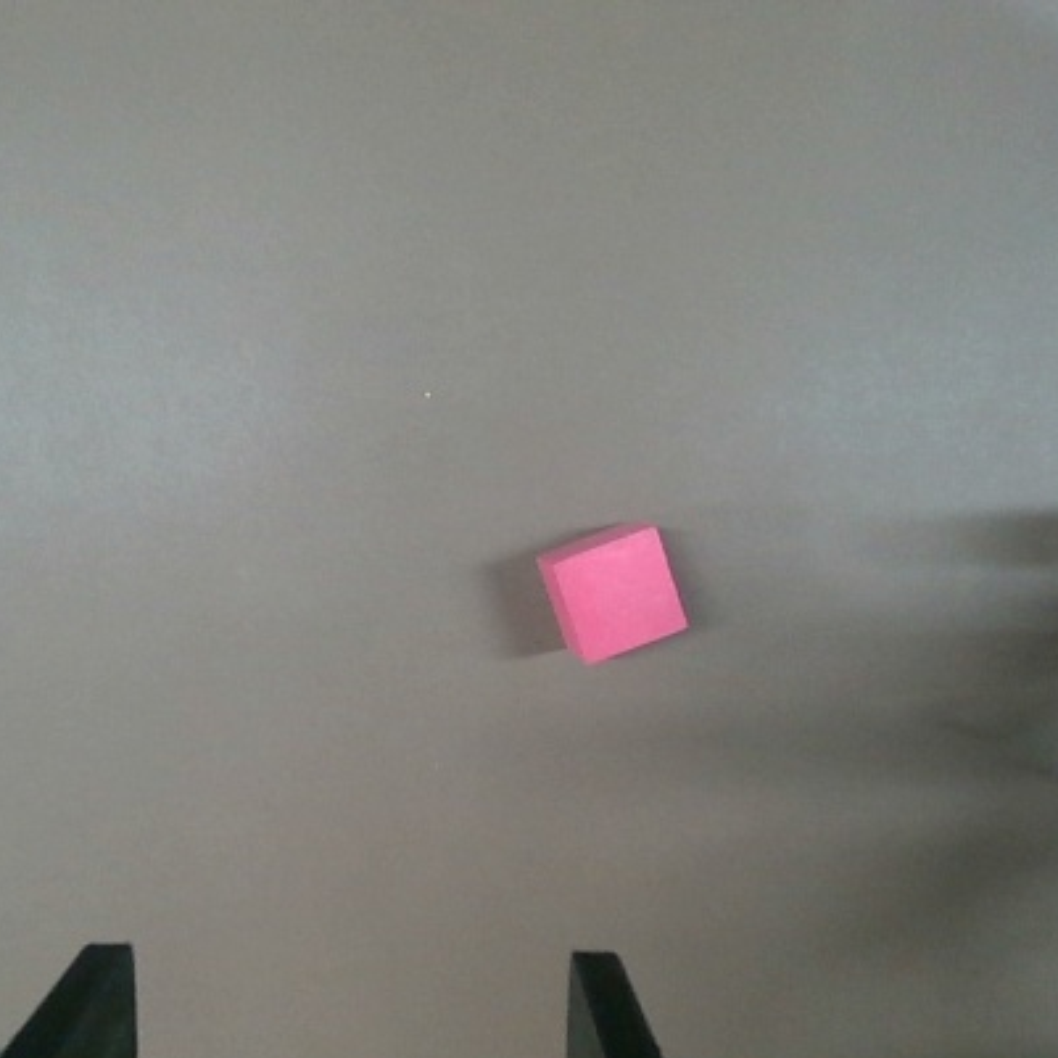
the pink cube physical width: 65 mm
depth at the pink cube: 553 mm
